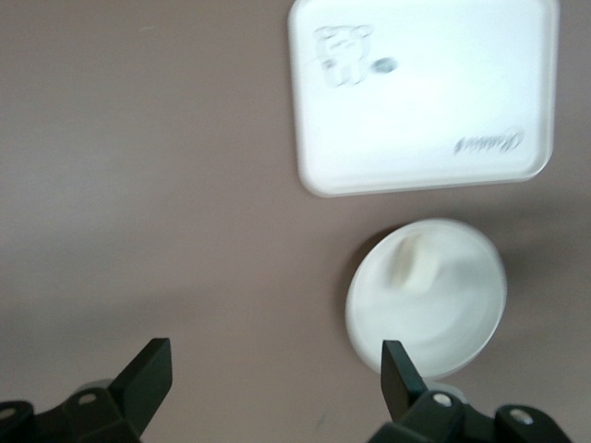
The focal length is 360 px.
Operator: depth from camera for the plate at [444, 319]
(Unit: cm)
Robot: I'd say 45.2 cm.
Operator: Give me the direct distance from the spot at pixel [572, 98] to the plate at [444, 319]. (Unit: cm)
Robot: Best guess: 31.5 cm.
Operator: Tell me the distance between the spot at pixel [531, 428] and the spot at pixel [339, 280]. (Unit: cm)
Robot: Close to 34.8 cm.
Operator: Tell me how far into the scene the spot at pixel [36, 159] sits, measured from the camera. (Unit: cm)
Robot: 38.0 cm, roughly.
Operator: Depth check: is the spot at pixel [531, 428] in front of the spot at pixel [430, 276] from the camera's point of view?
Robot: Yes
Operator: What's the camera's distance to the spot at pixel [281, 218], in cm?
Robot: The depth is 41.9 cm.
